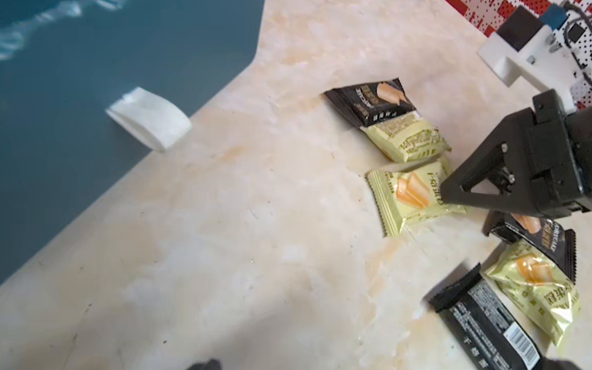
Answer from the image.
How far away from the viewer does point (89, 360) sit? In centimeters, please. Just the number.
19.3
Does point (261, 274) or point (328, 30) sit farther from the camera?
point (328, 30)
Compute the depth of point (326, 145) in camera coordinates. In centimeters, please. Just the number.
29.6
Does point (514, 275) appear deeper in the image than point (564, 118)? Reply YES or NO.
YES.
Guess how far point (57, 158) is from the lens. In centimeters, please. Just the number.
12.5
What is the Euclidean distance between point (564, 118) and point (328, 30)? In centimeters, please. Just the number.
27.4
